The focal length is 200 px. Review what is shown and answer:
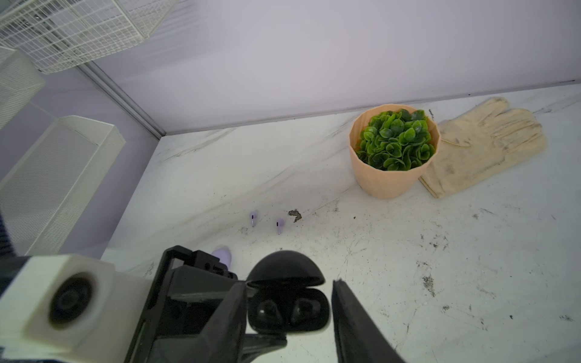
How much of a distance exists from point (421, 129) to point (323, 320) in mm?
324

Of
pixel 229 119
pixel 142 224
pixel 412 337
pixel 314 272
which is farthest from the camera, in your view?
pixel 229 119

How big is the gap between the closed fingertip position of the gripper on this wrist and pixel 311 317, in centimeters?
3.1

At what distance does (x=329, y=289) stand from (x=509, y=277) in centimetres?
26.8

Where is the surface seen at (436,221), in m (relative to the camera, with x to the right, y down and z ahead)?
(0.270, 0.079, 0.367)

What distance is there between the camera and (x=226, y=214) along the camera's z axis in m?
0.499

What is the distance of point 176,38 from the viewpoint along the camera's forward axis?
48.0cm

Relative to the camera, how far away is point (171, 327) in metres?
0.137

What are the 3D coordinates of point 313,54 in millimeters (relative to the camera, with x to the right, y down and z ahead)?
(62, -257, 465)

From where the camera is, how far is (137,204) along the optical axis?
0.602 m

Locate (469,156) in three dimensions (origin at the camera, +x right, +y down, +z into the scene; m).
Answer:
(0.360, -0.035, 0.400)

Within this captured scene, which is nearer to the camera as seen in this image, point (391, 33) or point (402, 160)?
point (402, 160)

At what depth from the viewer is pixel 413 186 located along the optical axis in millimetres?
408

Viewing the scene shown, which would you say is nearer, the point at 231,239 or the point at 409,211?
the point at 409,211

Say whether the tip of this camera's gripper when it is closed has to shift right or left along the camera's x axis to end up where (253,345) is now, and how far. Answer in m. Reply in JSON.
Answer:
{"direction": "left", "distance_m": 0.018}

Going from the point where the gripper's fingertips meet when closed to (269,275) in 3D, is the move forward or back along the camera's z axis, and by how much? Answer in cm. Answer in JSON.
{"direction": "forward", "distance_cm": 2.4}

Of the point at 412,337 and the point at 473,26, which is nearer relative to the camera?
the point at 412,337

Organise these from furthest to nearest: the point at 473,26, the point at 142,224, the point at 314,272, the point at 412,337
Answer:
the point at 142,224 > the point at 473,26 > the point at 412,337 > the point at 314,272

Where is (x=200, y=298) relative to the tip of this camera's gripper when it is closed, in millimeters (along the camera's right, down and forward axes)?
(-58, 29, 46)

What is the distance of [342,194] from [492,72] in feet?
1.359

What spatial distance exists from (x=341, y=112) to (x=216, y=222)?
420mm

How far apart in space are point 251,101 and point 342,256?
45.8 centimetres

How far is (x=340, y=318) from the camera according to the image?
0.080 m

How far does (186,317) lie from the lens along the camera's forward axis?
14.8 cm

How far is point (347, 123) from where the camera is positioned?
1.738ft

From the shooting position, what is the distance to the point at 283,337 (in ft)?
0.377

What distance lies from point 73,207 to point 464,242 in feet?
2.410
